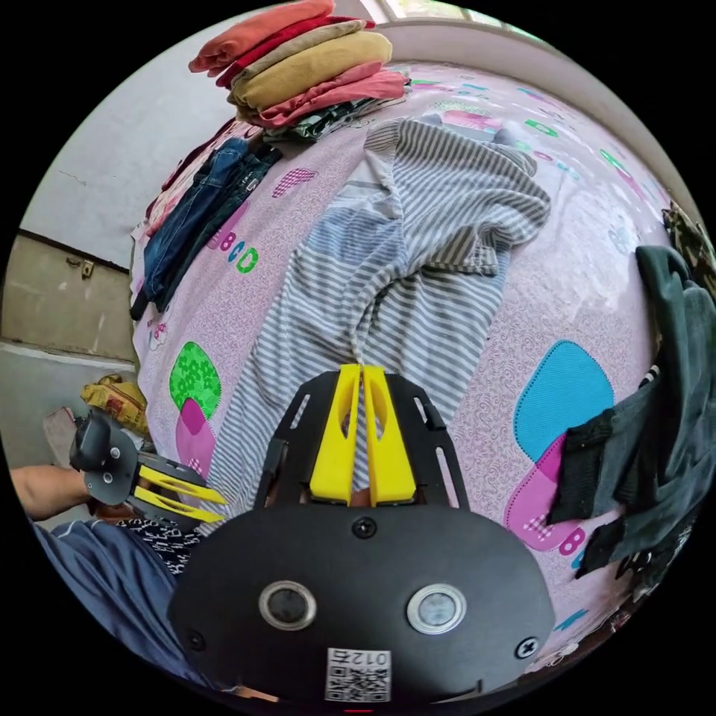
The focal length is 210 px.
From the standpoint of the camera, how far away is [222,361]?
0.901 feet

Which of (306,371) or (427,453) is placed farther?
(306,371)

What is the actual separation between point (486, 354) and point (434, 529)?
184mm

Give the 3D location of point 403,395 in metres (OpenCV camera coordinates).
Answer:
(0.020, 0.014, 0.094)

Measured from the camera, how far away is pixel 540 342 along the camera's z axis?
0.168 m

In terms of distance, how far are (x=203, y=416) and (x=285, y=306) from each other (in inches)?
8.79

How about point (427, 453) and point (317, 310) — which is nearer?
point (427, 453)

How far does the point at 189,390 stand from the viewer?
0.289m

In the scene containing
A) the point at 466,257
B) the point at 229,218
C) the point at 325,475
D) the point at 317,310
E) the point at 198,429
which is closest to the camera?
the point at 325,475

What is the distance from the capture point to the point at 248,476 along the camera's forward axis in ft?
0.747

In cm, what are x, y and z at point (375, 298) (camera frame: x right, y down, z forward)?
(1.6, -6.5, 20.2)

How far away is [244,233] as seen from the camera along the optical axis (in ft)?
1.015

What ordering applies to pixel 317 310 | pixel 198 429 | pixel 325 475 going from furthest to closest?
pixel 198 429, pixel 317 310, pixel 325 475

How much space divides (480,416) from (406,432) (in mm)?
143

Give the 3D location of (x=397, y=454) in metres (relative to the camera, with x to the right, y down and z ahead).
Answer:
(0.013, 0.032, 0.070)

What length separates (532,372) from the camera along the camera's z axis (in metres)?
0.168

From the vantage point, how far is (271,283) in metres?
0.262

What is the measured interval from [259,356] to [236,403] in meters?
0.078

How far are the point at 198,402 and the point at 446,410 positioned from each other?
354mm

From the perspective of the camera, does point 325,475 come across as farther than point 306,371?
No

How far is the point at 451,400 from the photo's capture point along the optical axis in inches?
6.87

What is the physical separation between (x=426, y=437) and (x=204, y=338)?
1.164ft

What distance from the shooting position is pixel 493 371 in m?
0.180
